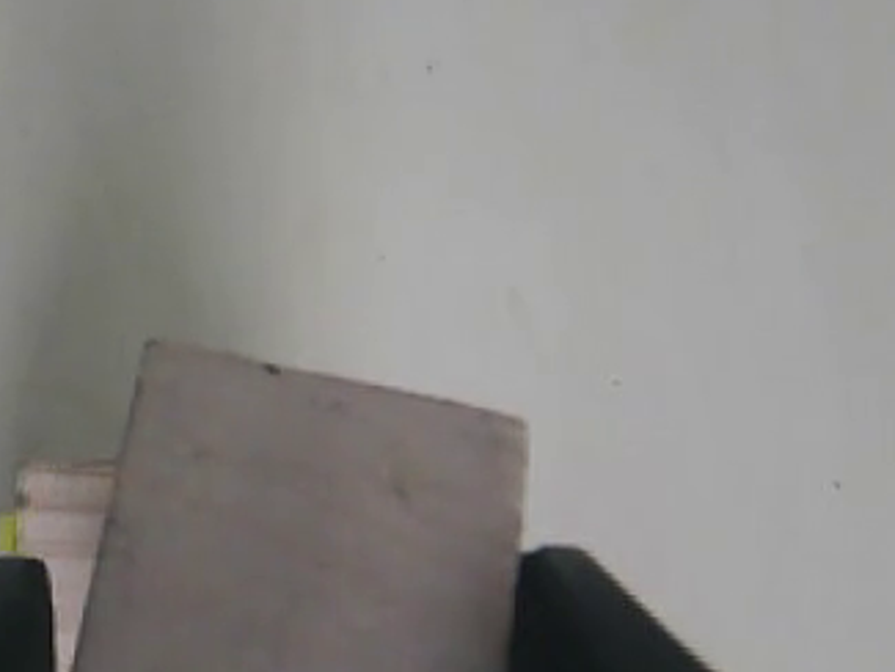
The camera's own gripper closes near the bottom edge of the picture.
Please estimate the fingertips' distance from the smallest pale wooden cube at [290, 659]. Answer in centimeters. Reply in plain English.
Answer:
Right now, the smallest pale wooden cube at [290, 659] is 0.9 cm from the gripper tips.
